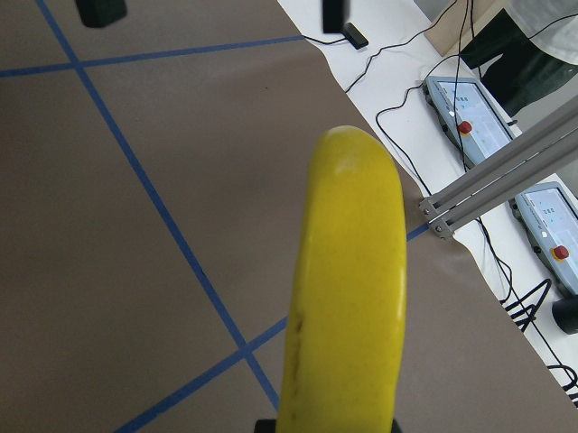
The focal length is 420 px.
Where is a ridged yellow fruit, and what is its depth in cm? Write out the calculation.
Location: (344, 343)
Edges: (295, 277), (404, 289)
Apparent span = √((404 − 295)² + (289 − 277)²) = 110 px
Actual span ≈ 3.1 cm
Depth = focal length × actual span ÷ apparent span = 420 × 3.1 ÷ 110 = 11.8 cm
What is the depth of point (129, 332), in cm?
39.8
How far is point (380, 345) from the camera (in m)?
0.112
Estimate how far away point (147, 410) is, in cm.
37.5
